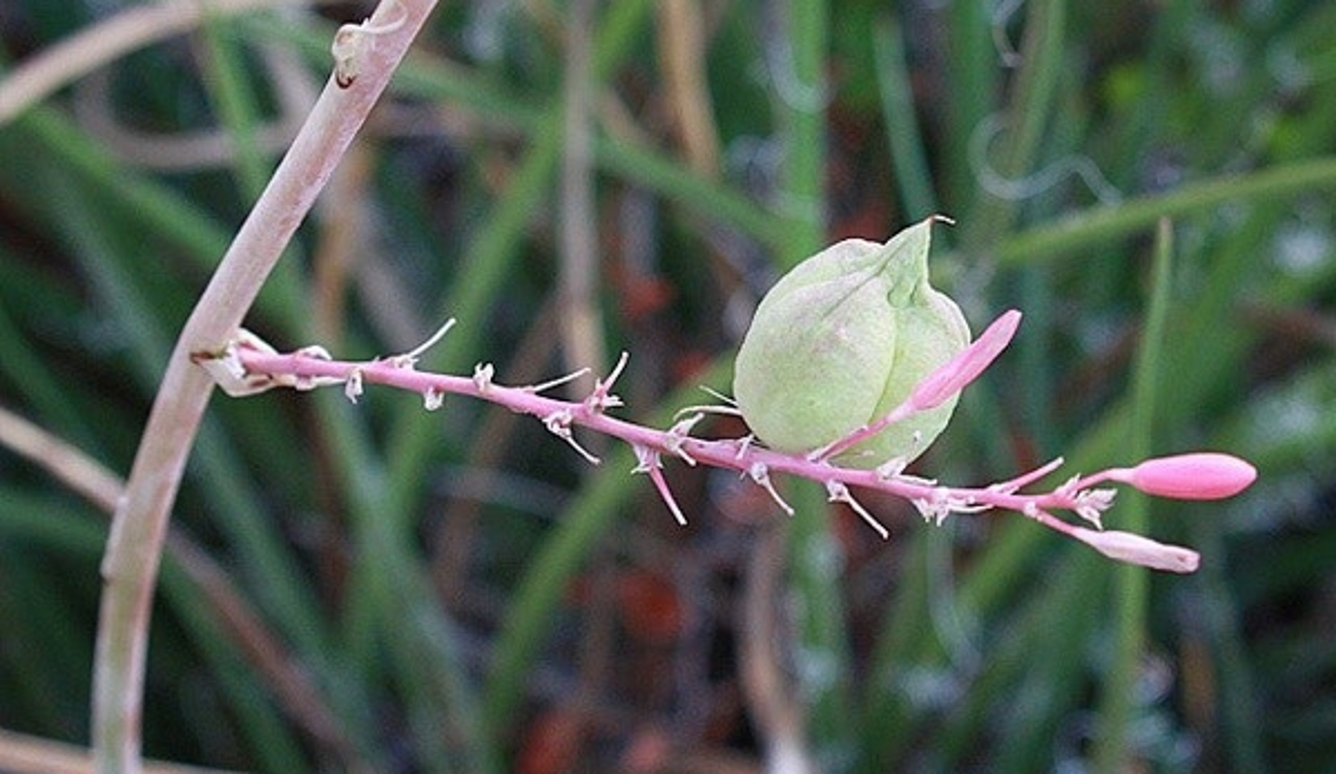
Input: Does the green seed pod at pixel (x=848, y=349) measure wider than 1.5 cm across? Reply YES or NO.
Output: YES.
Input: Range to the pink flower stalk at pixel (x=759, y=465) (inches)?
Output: Around 13.8 in.
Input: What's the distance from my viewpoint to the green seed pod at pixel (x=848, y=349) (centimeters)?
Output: Around 34.7 cm.
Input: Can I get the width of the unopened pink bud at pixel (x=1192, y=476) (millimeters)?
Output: Around 6 mm.
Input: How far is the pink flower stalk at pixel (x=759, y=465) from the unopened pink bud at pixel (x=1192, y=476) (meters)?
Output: Around 0.055 m.
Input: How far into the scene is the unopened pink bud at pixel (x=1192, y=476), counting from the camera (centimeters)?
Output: Around 34.5 cm.
